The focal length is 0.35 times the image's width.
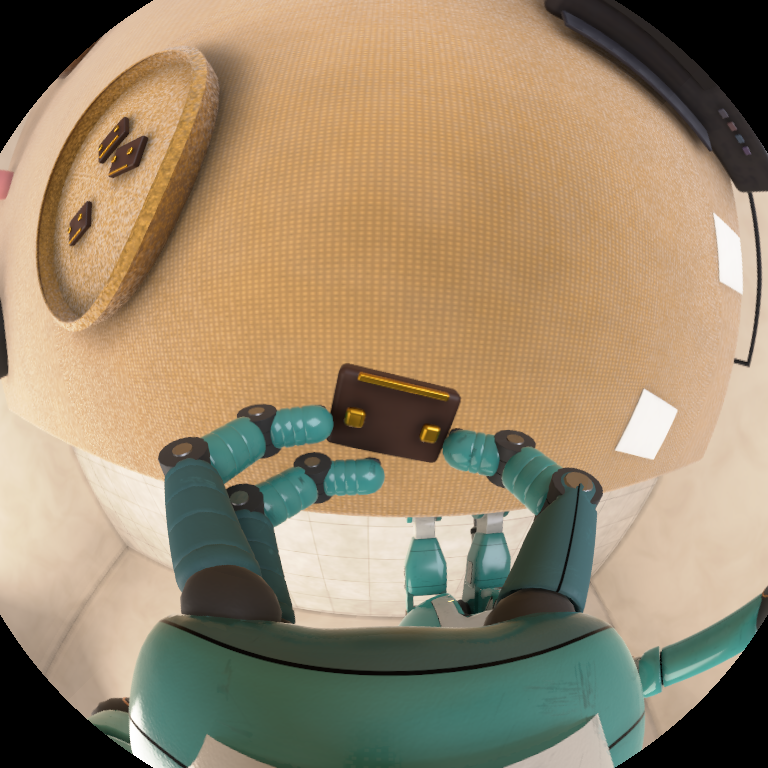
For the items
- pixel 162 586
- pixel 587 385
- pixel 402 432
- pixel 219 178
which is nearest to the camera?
pixel 402 432

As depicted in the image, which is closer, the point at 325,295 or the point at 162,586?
the point at 325,295

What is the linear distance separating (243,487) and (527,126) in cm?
31.2

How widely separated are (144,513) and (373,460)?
2.586 metres

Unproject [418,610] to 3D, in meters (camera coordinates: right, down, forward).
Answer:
(0.077, 0.505, 0.450)

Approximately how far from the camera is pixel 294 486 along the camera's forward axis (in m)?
0.091

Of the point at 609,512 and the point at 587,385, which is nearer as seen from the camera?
the point at 587,385

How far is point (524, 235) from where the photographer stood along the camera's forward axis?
6.54 inches

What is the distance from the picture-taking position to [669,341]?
0.186 m

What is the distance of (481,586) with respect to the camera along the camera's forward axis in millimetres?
551

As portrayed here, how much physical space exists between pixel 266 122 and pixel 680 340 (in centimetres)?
49.5

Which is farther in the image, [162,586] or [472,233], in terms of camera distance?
[162,586]

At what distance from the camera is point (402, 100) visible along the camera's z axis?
12.9 centimetres

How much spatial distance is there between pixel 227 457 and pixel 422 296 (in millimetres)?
161

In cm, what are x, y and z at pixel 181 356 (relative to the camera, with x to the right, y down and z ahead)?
(-18.7, -2.5, 20.0)

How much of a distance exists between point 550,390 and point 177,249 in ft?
1.161

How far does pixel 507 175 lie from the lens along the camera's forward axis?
150mm

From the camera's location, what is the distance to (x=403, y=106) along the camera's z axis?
0.431 feet

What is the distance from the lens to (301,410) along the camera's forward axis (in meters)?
0.099

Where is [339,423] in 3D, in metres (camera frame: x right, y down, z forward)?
(-0.019, 0.017, 0.111)

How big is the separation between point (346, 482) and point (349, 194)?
0.607 feet

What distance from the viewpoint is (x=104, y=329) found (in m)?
0.189

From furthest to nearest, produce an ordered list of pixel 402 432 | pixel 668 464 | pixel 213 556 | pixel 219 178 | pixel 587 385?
pixel 668 464, pixel 587 385, pixel 219 178, pixel 402 432, pixel 213 556
